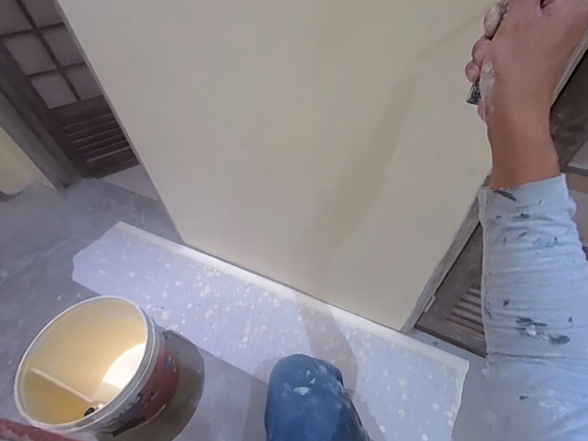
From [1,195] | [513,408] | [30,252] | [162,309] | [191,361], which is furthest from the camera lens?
[1,195]

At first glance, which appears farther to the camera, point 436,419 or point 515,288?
point 436,419

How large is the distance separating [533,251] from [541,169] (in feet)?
0.246

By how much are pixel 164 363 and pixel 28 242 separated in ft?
3.619

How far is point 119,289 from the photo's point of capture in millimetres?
1142

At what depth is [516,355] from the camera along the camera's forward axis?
0.974 feet

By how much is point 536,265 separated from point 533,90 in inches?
6.14

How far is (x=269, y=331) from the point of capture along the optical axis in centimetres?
102.3

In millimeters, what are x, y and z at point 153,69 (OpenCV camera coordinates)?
(-396, -424, 827)

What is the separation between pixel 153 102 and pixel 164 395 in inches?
33.55

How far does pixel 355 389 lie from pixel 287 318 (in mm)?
309

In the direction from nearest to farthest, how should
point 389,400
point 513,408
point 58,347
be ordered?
point 513,408 → point 58,347 → point 389,400

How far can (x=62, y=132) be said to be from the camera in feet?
4.689

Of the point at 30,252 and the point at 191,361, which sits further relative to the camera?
the point at 30,252

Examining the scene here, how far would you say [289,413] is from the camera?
0.585 meters

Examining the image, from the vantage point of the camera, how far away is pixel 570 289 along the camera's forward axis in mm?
273

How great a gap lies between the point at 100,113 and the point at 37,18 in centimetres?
42.8

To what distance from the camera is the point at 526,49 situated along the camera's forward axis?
0.254 m

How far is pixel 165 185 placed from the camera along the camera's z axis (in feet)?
3.427

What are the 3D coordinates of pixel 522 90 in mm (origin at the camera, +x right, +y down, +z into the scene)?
(197, -112, 261)

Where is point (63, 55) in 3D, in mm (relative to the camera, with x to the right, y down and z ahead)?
(-990, -703, 1251)

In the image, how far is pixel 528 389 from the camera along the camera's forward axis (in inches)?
10.41

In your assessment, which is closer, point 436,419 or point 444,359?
point 436,419
